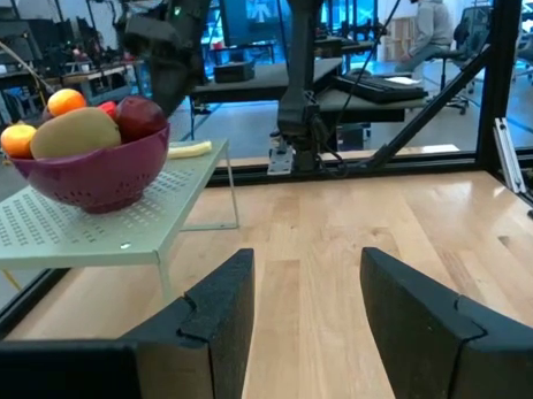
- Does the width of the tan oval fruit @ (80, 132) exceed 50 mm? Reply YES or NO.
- NO
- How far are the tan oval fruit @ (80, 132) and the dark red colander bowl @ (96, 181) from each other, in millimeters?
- That's roughly 42 mm.
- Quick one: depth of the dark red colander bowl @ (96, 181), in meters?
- Approximately 0.315 m.
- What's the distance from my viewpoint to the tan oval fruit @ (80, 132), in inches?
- Roughly 11.9 in from the viewpoint.
